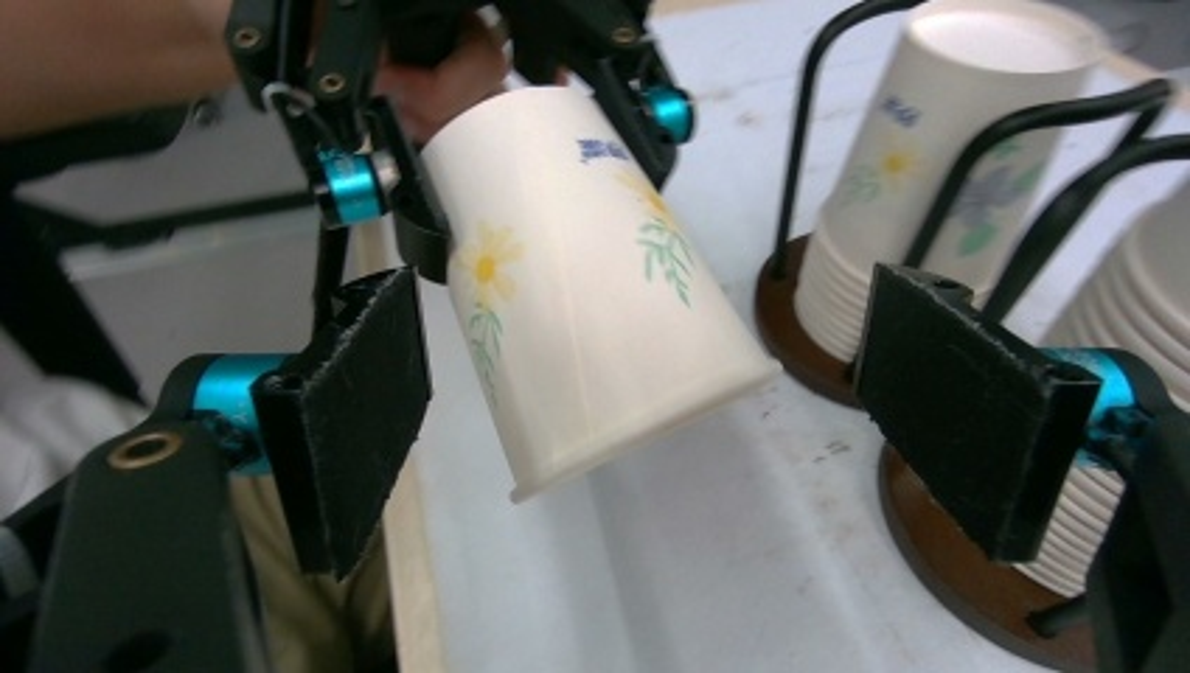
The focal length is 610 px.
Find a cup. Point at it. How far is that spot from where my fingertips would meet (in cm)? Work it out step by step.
Where the fingertips would meet: pixel (642, 371), depth ~ 11.2 cm
Cup: pixel (613, 346), depth ~ 11.5 cm
Ahead = object depth - fingertip depth = 11.5 - 11.2 = 0.3 cm
Right of the fingertips ~ -0.5 cm
Down from the fingertips ~ -0.5 cm
Total distance = sqrt(ahead**2 + right**2 + down**2) = sqrt(0.3**2 + (-0.5)**2 + (-0.5)**2) = 0.8 cm
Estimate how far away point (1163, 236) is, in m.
0.14
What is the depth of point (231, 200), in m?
1.46
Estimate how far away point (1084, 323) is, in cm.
15.7
